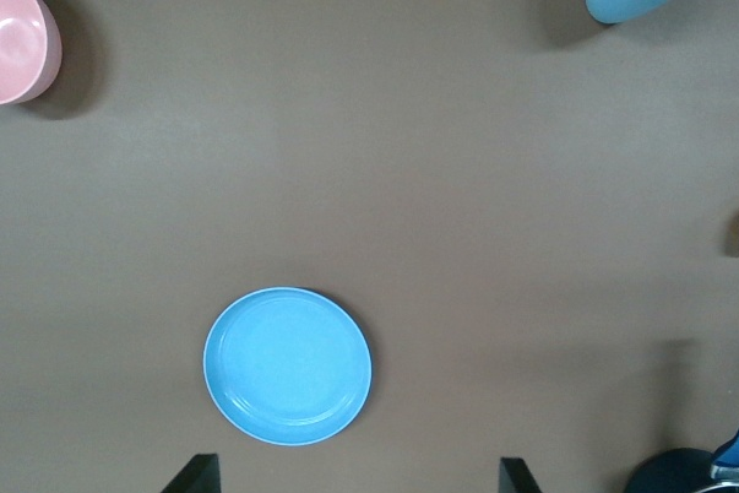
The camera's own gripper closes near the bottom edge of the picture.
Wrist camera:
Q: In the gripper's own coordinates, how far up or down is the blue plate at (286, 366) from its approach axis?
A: 73 mm down
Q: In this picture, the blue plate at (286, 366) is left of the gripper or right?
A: Left
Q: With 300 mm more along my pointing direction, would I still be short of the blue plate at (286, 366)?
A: Yes
